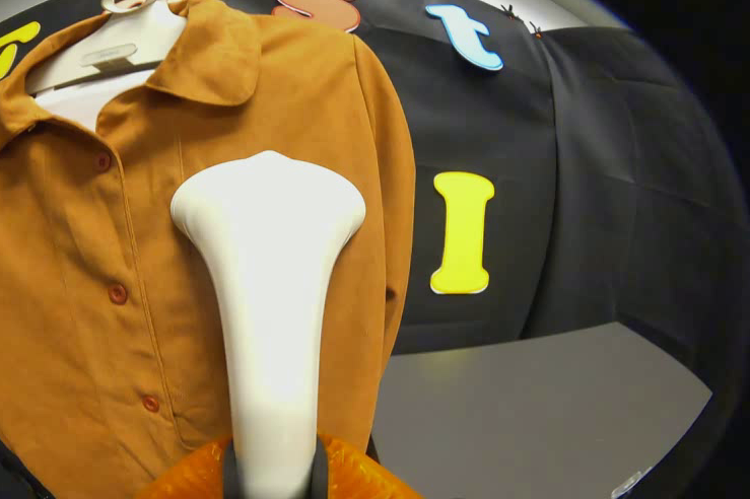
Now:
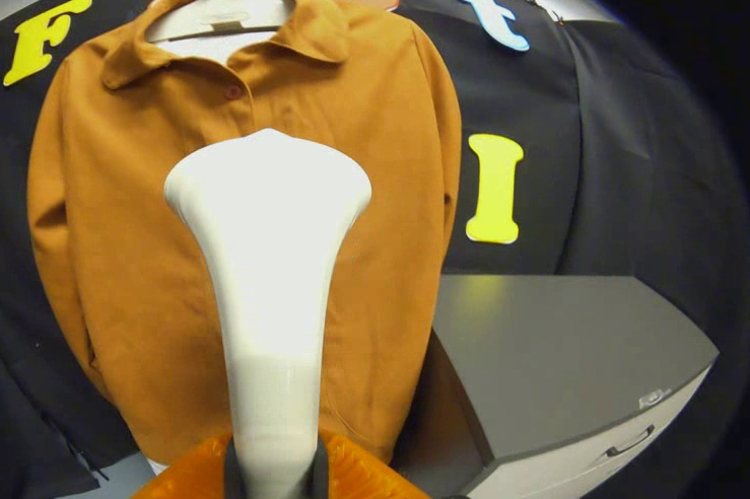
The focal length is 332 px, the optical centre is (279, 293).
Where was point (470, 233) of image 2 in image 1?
[435, 286]
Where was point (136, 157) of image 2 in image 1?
[9, 248]
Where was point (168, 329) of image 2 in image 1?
[70, 434]
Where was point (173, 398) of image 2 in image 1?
[91, 494]
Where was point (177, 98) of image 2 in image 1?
[43, 173]
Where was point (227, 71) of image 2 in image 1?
[91, 134]
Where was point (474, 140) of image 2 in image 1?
[440, 180]
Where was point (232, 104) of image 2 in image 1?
[101, 180]
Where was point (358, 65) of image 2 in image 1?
[269, 107]
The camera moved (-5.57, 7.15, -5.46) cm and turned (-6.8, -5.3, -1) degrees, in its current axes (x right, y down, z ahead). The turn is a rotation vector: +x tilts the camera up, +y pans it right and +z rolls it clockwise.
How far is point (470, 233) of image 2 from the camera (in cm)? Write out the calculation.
Match in image 1: (435, 286)
Lens distortion: too large to triangulate
Depth by eye ~ 69.4 cm
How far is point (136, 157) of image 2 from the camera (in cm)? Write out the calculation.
Match in image 1: (9, 248)
Lens distortion: too large to triangulate
Depth by eye ~ 24.7 cm
